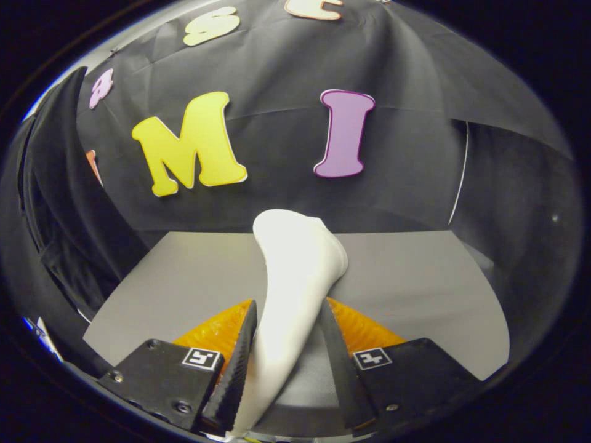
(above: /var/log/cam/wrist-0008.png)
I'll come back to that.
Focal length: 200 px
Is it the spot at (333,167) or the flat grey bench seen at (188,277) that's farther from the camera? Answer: the spot at (333,167)
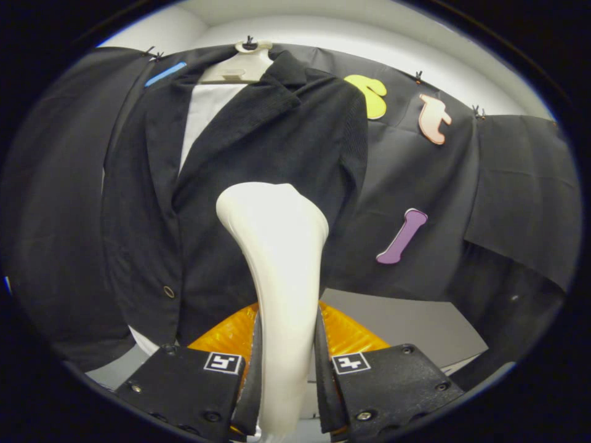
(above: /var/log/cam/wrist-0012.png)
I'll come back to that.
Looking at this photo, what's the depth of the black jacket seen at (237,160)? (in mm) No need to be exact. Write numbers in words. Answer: two hundred eleven millimetres
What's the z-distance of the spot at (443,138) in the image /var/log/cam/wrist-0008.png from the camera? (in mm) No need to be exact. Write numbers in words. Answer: four hundred thirteen millimetres
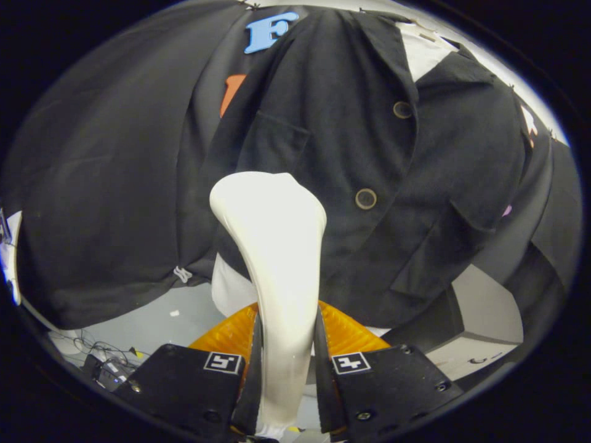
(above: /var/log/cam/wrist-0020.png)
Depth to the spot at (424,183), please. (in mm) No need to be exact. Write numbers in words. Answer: one hundred seventy-seven millimetres
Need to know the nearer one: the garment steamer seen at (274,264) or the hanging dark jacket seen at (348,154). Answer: the garment steamer
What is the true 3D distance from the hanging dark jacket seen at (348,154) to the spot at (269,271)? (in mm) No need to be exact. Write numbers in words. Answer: one hundred fifty-four millimetres
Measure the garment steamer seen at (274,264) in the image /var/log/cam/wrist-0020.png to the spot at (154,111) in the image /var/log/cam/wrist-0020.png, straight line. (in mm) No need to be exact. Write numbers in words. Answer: nine hundred twelve millimetres
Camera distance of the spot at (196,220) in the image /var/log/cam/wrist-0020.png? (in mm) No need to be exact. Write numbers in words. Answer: one thousand eighty-one millimetres
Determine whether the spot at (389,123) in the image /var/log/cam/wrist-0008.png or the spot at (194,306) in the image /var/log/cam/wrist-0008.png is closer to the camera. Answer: the spot at (194,306) in the image /var/log/cam/wrist-0008.png
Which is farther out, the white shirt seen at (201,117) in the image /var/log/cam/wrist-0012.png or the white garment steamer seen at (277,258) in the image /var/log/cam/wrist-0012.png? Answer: the white shirt
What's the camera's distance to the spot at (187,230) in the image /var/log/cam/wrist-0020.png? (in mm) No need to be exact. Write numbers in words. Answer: one thousand ninety-eight millimetres
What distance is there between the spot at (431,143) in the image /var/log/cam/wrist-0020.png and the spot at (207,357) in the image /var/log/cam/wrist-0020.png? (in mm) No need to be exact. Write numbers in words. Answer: two hundred sixty-one millimetres
